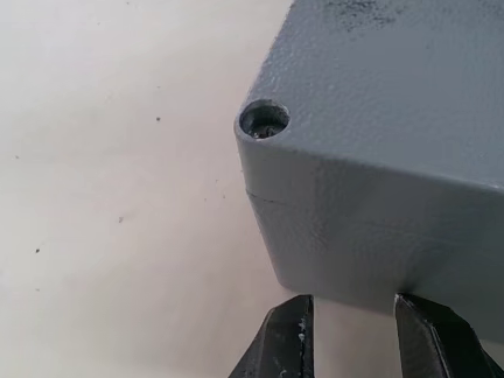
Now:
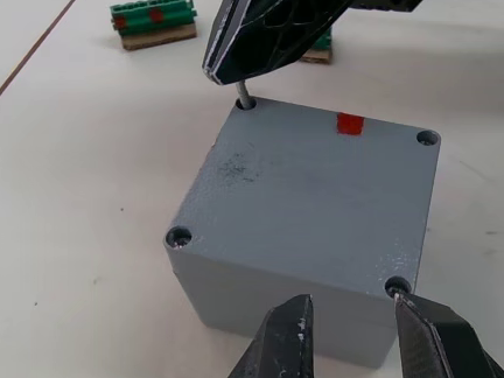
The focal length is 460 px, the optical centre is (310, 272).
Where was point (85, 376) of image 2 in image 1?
[109, 361]
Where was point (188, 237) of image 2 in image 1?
[279, 123]
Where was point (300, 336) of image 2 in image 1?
on the gripper
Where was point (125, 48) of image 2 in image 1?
out of view
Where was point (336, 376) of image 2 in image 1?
hidden
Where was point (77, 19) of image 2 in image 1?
out of view
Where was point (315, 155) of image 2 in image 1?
out of view
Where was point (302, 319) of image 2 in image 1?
on the gripper
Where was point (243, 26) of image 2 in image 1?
out of view
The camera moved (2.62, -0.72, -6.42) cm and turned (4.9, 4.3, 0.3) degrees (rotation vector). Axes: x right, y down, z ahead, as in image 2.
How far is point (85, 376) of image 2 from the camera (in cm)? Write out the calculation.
Match in image 1: (109, 361)
Lens distortion: small
With the camera's turn undone = (109, 361) rotated by (-4.9, -4.3, -0.3) degrees = (62, 408)
Parallax in y = 408 - 376 = 32 px
Pixels from centre = 408 - 272 = 136 px
Depth = (focal length · move down - pixels from centre · move ahead) / parallax = (460 · (-0.72) - 136 · (-6.42)) / 32 = (-331.2 - (-873.12)) / 32 = 541.92 / 32 = 16.9 cm
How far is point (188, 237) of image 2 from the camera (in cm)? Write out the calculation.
Match in image 1: (279, 123)
Lens distortion: small
With the camera's turn undone = (279, 123) rotated by (-4.9, -4.3, -0.3) degrees = (245, 165)
Parallax in y = 165 - 237 = -72 px
Pixels from centre = 165 - 272 = -107 px
Depth = (focal length · move down - pixels from centre · move ahead) / parallax = (460 · (-0.72) - (-107) · (-6.42)) / (-72) = (-331.2 - 686.94) / (-72) = -1018.14 / (-72) = 14.1 cm
